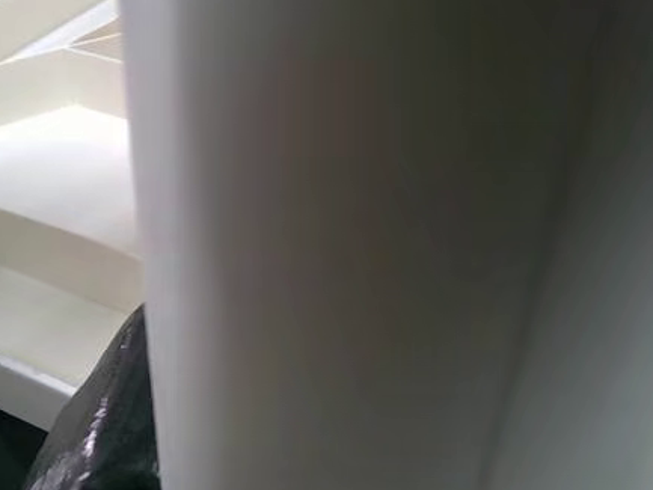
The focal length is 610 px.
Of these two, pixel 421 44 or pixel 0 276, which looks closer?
pixel 421 44

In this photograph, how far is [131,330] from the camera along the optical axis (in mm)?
68

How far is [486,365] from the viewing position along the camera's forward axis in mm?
53

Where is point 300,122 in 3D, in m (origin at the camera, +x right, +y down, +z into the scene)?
(-0.002, -0.009, 0.045)

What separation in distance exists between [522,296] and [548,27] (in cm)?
2.1

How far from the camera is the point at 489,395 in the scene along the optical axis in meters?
0.055

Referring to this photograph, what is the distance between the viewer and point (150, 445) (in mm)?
59

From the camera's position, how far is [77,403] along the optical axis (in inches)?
2.54

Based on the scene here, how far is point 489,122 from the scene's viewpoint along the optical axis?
44mm

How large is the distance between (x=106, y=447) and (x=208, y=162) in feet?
0.098

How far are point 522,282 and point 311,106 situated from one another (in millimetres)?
22

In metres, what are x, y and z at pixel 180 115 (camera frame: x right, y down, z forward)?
(-0.012, -0.011, 0.050)

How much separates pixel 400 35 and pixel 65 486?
49 millimetres

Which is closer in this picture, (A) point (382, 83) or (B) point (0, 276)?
(A) point (382, 83)

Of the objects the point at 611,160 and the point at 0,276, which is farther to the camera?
the point at 0,276

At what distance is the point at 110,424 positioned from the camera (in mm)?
59

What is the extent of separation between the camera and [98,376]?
6.5 centimetres

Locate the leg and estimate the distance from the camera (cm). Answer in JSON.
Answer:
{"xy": [398, 243], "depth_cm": 4.8}
